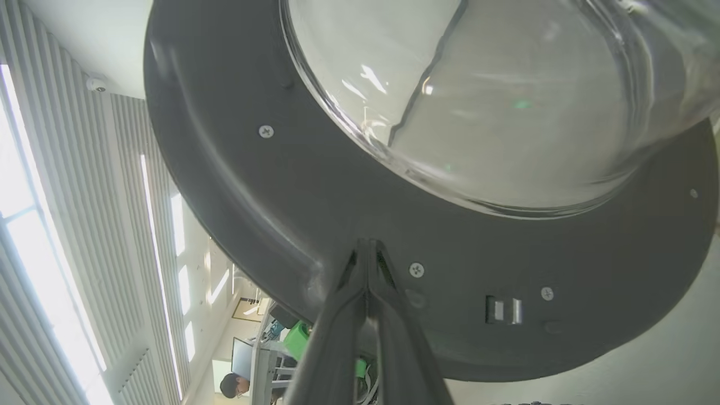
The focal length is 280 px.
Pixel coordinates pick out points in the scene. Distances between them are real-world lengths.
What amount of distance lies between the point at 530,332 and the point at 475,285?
3.6 centimetres

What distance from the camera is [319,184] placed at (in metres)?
0.145

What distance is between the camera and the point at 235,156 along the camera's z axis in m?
0.134

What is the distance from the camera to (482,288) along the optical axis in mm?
142

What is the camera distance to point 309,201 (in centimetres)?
14.3

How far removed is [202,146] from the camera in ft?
0.442

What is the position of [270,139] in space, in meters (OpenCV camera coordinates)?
(-0.045, -0.043, 0.140)

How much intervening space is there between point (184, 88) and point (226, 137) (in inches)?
1.66

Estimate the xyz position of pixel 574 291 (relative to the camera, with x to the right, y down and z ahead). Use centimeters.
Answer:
(11.6, 3.6, 14.6)

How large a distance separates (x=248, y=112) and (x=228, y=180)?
0.036 metres

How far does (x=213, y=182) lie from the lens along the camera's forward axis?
0.442 ft

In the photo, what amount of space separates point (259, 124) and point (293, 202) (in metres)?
0.043

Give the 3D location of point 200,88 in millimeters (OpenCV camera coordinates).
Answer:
(-83, -71, 143)

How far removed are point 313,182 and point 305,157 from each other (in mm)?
14

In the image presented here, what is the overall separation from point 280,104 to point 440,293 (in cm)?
12.8

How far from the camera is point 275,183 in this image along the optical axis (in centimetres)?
14.0

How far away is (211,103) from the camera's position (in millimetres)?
140

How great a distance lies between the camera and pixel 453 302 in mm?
138
